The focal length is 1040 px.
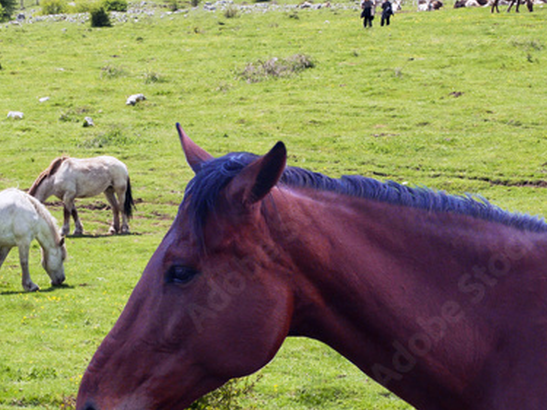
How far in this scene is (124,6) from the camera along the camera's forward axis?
245 ft

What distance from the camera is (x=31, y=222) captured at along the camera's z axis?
66.7 ft

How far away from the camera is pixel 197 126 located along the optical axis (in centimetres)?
3817

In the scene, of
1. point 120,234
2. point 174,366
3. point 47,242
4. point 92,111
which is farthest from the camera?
point 92,111

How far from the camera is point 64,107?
41.4 metres

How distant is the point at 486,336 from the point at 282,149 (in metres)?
1.34

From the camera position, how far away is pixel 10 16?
3062 inches

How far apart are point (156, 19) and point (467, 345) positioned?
206ft

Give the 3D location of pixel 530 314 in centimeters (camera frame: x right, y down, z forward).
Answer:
(105, 46, 454)

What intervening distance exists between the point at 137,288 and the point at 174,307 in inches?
10.1

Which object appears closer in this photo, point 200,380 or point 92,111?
point 200,380

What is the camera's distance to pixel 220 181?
13.5 feet

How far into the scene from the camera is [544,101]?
41570 mm

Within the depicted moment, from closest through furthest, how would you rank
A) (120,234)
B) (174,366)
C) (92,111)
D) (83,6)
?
(174,366)
(120,234)
(92,111)
(83,6)

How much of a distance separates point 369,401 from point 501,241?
35.1ft

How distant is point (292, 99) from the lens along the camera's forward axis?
42.1m

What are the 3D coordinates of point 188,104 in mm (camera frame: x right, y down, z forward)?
(-3396, -4002, 41941)

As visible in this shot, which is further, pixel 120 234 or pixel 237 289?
pixel 120 234

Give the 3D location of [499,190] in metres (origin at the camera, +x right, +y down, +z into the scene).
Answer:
(6.33, -0.36, 31.26)

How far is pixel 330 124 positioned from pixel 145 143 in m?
6.96

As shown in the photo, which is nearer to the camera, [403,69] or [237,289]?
[237,289]

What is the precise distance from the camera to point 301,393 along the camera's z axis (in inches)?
598

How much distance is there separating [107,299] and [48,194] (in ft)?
24.2
